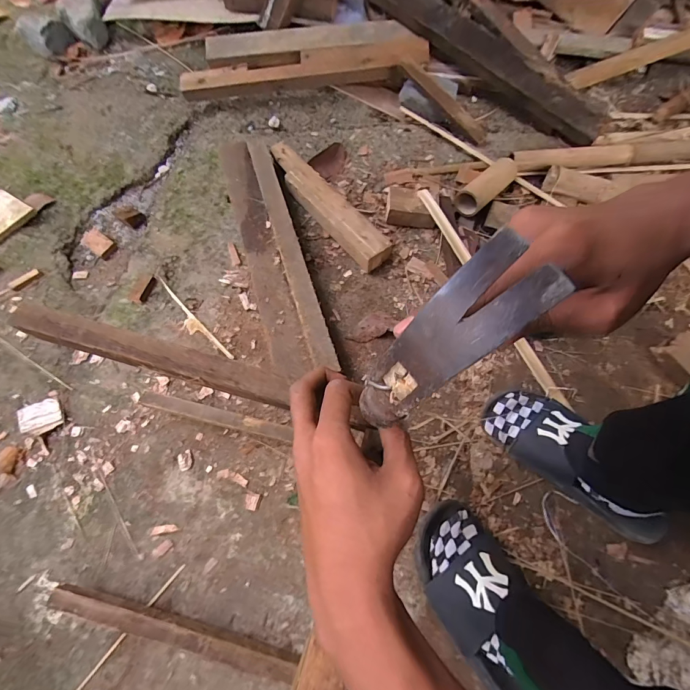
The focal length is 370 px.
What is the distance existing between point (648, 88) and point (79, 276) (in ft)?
4.546

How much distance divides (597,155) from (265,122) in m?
0.726

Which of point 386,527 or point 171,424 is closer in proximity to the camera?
point 386,527

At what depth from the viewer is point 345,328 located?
654mm

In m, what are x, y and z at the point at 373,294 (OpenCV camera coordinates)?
(0.052, -0.093, 0.680)

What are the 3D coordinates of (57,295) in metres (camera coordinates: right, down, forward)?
(-0.551, -0.094, 0.709)

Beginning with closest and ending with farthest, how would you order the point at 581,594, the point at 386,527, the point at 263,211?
the point at 386,527, the point at 581,594, the point at 263,211

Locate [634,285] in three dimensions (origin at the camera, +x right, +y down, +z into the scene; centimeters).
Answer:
(14.8, -3.1, 19.0)

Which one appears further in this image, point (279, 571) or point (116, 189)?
point (116, 189)

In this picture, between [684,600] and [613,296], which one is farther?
[684,600]

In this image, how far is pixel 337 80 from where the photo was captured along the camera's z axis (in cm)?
85.1

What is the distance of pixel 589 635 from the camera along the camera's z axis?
0.494m

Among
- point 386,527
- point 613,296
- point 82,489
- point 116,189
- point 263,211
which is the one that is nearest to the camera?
point 613,296

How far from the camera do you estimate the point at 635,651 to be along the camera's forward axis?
47.7 centimetres

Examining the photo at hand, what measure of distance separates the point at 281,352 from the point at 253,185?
35.3 cm

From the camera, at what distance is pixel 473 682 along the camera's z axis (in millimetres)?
468

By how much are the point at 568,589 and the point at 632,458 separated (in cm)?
23.4

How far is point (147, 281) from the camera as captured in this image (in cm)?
68.8

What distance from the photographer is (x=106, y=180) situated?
2.703 feet

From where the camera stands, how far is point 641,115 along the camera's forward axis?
0.867m

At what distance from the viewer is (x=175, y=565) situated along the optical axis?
0.522 m

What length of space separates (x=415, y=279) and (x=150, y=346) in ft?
1.619

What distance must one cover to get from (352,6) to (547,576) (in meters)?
1.221
